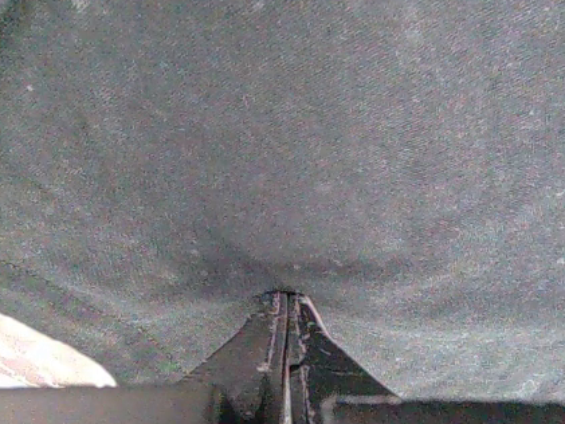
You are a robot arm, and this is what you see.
Point (391,120) lies at roughly 11.0 centimeters from the camera.
Point (526,353) lies at roughly 15.9 centimeters from the camera.
Point (32,373) lies at roughly 18.6 centimeters from the camera.
Point (517,128) lies at roughly 10.8 centimeters from the camera.
Point (97,193) lies at roughly 12.8 centimeters from the camera.
Point (235,12) lies at roughly 9.9 centimeters from the camera.
The estimated depth of point (65,227) from the camera is 13.6 centimeters.
